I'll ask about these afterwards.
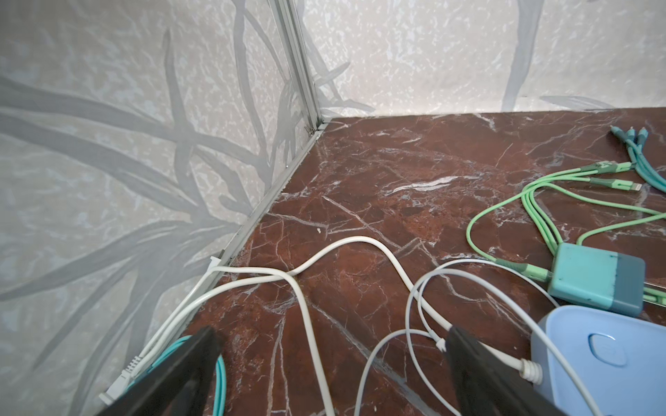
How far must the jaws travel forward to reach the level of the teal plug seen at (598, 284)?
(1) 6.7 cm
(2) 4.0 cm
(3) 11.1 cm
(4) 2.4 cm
(1) 6.7 cm
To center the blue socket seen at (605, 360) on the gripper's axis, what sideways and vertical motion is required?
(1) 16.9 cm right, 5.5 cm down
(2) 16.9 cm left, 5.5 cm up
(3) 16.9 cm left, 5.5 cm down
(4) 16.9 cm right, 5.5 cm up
(1) 16.9 cm right, 5.5 cm down
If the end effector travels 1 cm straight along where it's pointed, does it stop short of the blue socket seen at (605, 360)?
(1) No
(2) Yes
(2) Yes
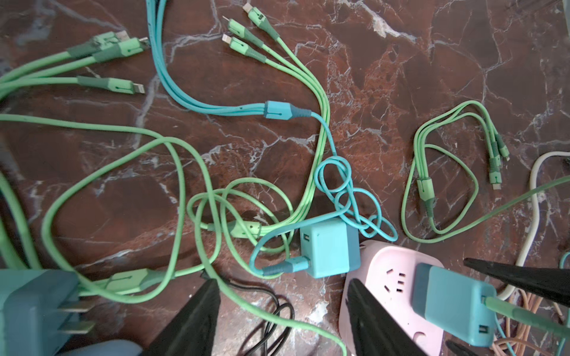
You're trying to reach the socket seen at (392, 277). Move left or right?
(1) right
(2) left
(1) right
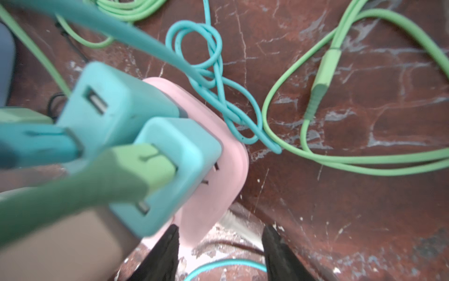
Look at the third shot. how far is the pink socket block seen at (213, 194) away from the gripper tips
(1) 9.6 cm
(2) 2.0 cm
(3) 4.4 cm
(2) 2.0 cm
